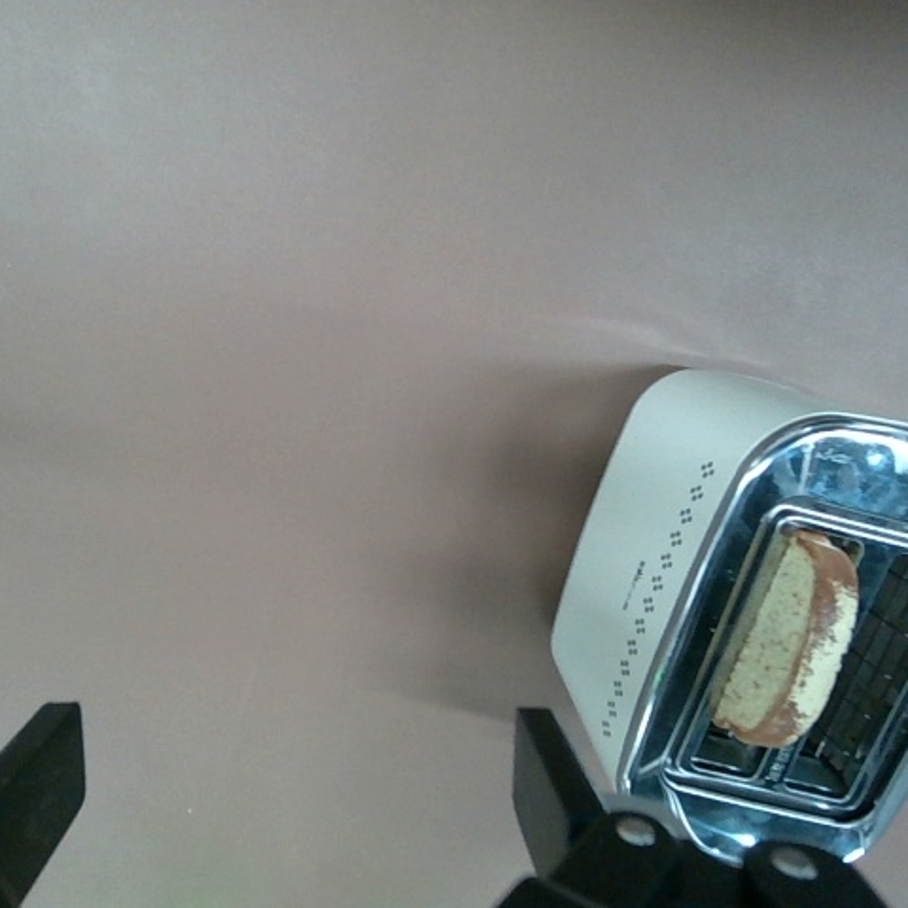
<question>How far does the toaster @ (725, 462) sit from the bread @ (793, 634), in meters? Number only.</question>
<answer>0.085</answer>
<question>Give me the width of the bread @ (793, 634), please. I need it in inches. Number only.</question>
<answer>1.9</answer>
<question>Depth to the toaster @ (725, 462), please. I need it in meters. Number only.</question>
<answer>0.359</answer>
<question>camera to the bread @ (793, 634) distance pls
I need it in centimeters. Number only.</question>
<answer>32.6</answer>
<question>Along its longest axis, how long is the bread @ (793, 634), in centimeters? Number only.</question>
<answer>10.1</answer>
